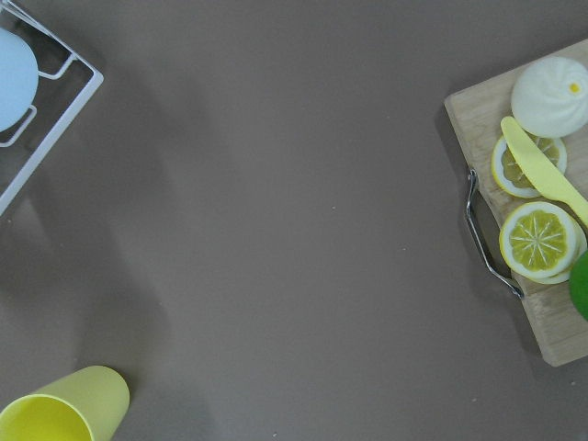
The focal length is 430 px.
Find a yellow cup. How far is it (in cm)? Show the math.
Location: (83, 406)
Opposite edges: (12, 403), (128, 403)
Span in the image = 128 − 12 = 116 px
Real span ≈ 8.9 cm
Depth = focal length × real span ÷ span in the image = 430 × 8.9 ÷ 116 = 33.0 cm
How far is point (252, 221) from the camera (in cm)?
36.9
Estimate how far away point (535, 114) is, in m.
0.311
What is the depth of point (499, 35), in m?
0.352
